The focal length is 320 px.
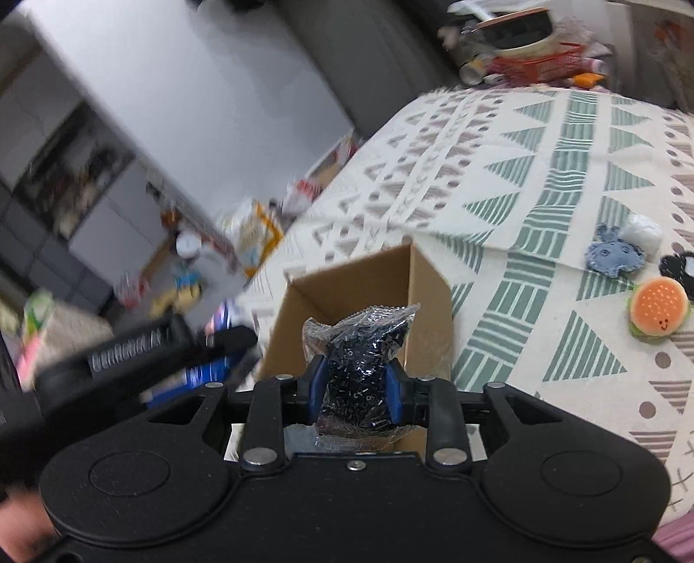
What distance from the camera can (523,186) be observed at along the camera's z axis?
36.9 centimetres

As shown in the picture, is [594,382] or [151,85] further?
[151,85]

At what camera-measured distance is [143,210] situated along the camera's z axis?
2019 millimetres

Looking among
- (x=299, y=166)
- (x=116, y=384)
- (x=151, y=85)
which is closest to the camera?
(x=116, y=384)

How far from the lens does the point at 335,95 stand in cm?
151.2

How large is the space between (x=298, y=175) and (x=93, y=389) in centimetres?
155.6

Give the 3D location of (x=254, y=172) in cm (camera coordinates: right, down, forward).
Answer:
(-46.3, -51.4, 136.5)

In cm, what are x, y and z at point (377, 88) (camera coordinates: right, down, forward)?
(9.9, -92.2, 132.1)

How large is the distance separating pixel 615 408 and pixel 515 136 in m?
0.410

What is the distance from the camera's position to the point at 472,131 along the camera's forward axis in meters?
0.480

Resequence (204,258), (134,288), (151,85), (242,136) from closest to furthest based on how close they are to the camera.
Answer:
(151,85)
(242,136)
(204,258)
(134,288)

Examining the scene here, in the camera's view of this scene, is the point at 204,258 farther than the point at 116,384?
Yes

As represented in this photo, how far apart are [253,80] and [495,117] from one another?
1.203m

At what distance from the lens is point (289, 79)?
1319 millimetres

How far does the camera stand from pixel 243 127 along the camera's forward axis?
1261 mm

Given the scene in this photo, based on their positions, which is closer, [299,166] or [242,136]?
[242,136]

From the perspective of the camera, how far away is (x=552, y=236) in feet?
0.974

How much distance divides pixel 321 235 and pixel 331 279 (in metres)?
0.204

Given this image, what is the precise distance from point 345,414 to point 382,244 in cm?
32.7

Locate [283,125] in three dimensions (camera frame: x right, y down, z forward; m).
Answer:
(-0.345, -0.763, 1.386)

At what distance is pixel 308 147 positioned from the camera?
4.968ft

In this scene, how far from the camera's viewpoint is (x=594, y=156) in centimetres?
32.3

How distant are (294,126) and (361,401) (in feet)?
5.133
